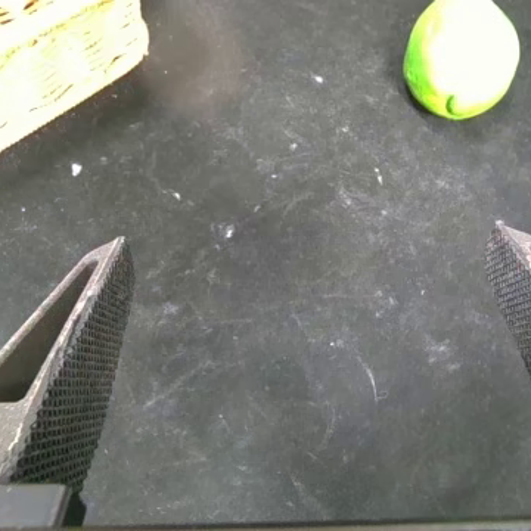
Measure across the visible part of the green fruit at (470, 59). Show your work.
Actual size ≈ 6.4 cm
Opposite edges: (404, 59), (518, 59)
Size in pixels = 518 − 404 = 114 px
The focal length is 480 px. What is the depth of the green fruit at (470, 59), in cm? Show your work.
Distance from the camera = focal length × actual size ÷ size in pixels = 480 × 6.4 ÷ 114 = 26.9 cm
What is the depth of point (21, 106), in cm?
24.4
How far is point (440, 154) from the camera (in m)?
0.309
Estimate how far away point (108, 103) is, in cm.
27.5
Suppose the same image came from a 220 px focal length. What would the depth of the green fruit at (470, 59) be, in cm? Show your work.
Distance from the camera = focal length × actual size ÷ size in pixels = 220 × 6.4 ÷ 114 = 12.4 cm
